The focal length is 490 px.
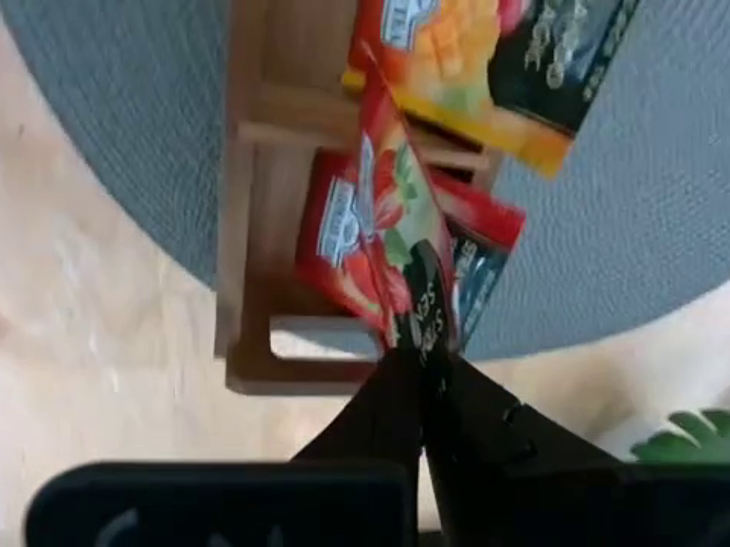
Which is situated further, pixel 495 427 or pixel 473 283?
pixel 473 283

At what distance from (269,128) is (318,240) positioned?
5.2cm

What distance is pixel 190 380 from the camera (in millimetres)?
240

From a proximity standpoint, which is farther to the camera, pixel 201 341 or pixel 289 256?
pixel 201 341

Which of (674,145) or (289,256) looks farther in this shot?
(674,145)

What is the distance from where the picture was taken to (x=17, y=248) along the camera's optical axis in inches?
7.09

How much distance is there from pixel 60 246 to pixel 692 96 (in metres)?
0.25

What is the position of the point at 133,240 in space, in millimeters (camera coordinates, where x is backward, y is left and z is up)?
(-187, 88, 12)

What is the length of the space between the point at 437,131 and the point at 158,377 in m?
0.18

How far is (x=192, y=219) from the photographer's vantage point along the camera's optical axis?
0.18 metres

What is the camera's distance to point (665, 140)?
0.21 metres

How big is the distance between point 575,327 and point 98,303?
23.7 centimetres

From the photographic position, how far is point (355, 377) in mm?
168

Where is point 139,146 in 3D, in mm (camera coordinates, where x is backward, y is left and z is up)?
(-166, 75, 42)

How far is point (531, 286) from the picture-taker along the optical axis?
24.6cm

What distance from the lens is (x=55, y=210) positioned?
0.17m

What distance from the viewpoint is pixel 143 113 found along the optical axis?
16.0 cm

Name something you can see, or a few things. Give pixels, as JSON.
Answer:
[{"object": "red tea sachet", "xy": [376, 228]}]
